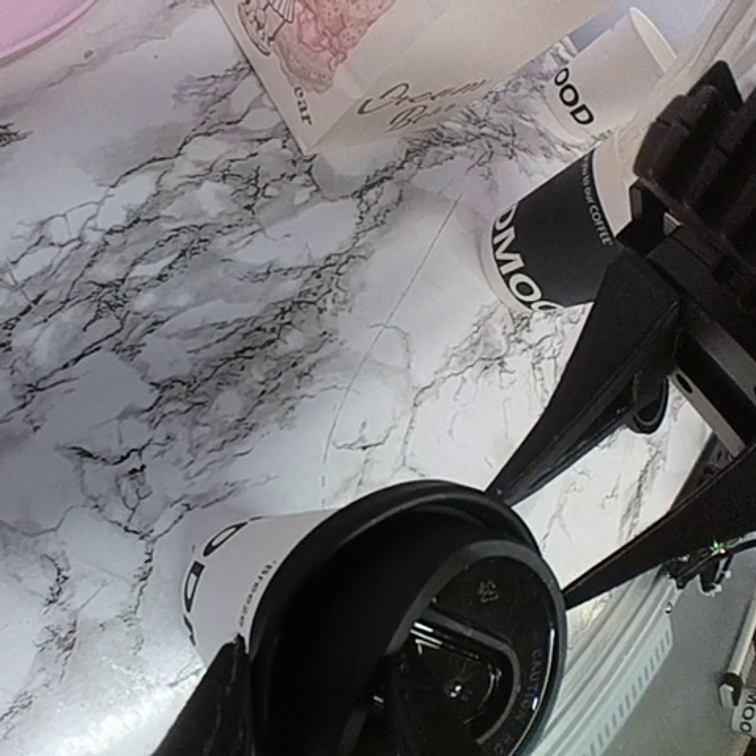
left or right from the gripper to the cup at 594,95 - Right.
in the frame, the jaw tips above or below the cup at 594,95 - Below.
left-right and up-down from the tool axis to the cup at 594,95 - Right: 227 mm / up: 160 mm.
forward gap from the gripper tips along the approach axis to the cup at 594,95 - 350 mm.
